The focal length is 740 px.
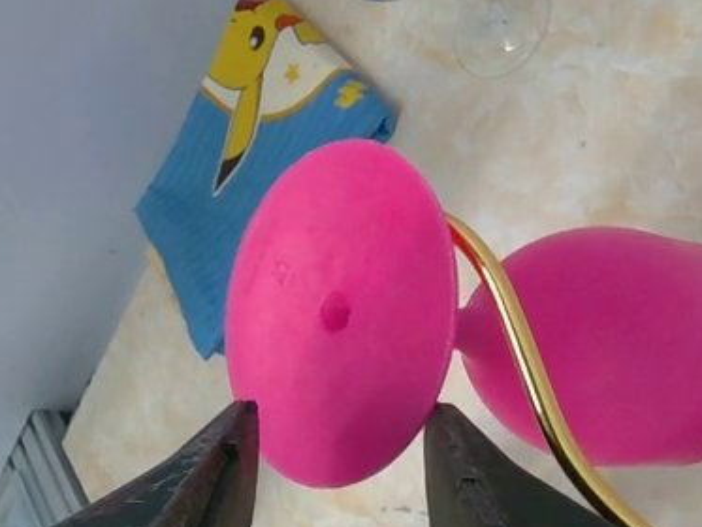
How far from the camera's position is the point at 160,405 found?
654 millimetres

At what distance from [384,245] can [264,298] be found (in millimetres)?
35

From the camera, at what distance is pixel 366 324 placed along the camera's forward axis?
144mm

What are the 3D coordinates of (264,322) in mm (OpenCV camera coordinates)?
(-19, 13, 164)

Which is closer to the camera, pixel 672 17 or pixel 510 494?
pixel 510 494

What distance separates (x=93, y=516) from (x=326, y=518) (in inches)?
17.44

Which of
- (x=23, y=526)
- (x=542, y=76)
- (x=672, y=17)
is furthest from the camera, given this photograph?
(x=23, y=526)

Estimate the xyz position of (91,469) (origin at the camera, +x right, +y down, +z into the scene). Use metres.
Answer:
(-0.255, 0.202, 0.714)

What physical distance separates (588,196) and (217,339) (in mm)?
296

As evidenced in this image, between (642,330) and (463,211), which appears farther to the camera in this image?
(463,211)

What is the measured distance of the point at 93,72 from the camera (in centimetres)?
64.5

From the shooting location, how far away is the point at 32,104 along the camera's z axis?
0.629m

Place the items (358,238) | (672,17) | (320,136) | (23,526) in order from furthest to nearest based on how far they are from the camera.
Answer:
(23,526), (320,136), (672,17), (358,238)

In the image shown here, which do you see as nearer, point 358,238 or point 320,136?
point 358,238

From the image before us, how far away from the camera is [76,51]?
0.627m

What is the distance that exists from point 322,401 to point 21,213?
60.7cm

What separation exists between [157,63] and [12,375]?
14.17 inches

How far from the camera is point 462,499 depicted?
0.092 metres

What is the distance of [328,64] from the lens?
21.43 inches

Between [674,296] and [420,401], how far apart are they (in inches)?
4.28

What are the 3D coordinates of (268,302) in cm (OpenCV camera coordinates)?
(-1.8, 0.9, 16.4)

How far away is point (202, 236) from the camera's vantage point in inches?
24.22

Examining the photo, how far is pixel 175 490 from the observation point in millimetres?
91
